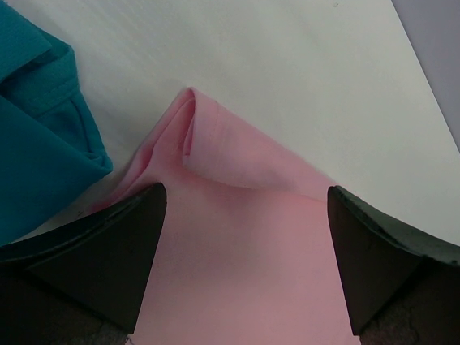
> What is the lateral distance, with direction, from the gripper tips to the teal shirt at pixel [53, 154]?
Left: 0.066 m.
